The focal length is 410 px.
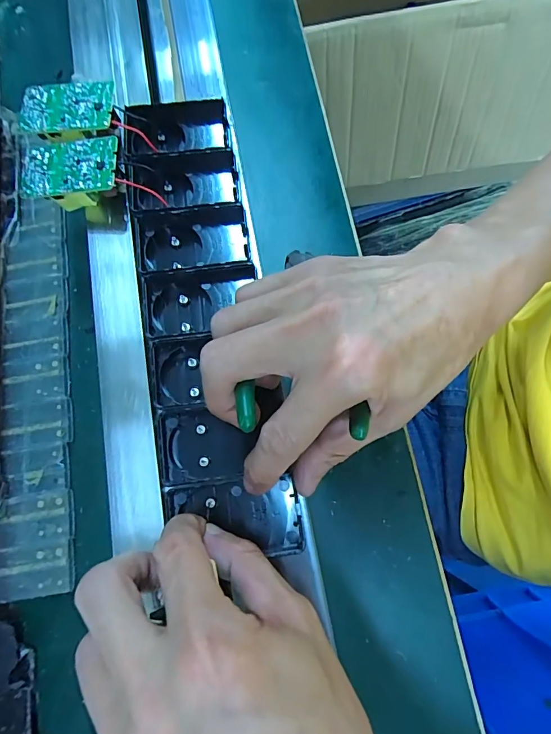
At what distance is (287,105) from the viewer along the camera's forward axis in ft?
1.23

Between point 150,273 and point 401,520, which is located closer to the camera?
point 150,273

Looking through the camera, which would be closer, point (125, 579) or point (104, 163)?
point (125, 579)

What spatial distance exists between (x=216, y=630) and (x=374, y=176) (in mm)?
600

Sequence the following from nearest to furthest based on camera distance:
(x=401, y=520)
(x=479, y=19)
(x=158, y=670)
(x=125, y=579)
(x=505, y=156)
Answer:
1. (x=158, y=670)
2. (x=125, y=579)
3. (x=401, y=520)
4. (x=479, y=19)
5. (x=505, y=156)

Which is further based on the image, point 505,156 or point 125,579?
point 505,156

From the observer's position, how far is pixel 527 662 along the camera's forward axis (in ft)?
1.44

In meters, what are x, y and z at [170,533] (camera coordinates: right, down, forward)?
(-0.045, 0.072, 0.175)

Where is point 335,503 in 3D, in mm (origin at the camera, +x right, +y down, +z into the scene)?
(43, 98, 293)

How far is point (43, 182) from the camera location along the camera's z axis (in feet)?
0.85

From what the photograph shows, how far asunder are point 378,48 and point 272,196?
0.25 m

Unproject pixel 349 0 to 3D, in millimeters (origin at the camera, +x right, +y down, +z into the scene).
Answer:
(147, -724, 806)

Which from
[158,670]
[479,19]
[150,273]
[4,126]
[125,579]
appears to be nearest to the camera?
[158,670]

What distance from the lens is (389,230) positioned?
794 mm

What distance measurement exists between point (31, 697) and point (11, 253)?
0.32m

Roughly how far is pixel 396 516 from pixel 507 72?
54.9 cm

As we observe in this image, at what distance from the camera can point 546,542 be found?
354mm

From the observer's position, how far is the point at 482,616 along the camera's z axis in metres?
0.56

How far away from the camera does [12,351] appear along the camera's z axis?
12.36 inches

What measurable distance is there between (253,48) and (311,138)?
0.12 metres

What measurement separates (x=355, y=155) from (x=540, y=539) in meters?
0.50

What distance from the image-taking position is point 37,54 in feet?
1.29

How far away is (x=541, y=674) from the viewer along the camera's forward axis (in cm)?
41.6
